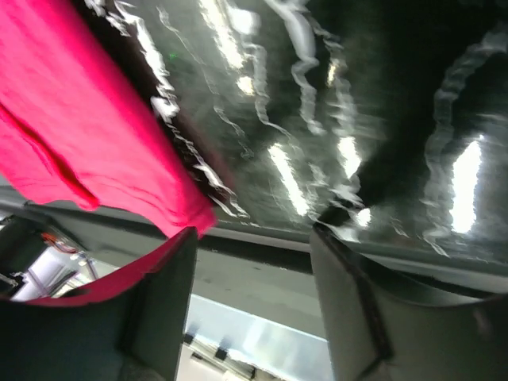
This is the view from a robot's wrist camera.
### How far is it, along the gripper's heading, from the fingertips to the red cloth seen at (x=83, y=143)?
About 44 mm

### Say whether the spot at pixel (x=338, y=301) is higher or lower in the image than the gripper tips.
Lower

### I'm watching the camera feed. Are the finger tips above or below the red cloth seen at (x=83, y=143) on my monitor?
Below

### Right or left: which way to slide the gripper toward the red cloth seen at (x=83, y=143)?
Left

